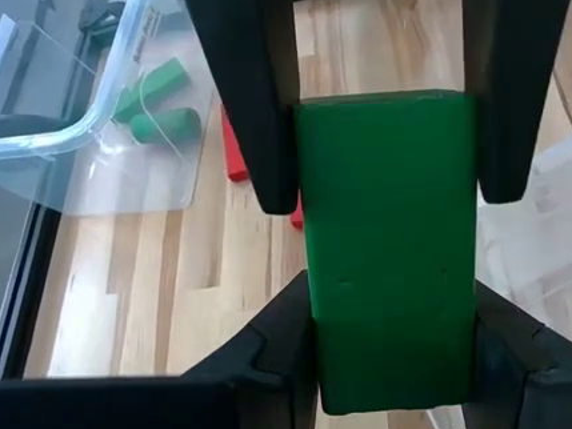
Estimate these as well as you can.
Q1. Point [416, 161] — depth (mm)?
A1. 66 mm, roughly.

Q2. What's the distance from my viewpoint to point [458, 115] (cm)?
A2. The depth is 6 cm.

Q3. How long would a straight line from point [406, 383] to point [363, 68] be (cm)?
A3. 40 cm or so.

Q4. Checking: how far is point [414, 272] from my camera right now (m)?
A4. Looks like 0.07 m.

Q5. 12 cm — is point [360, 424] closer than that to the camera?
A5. No.

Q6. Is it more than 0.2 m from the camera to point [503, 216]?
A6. Yes.

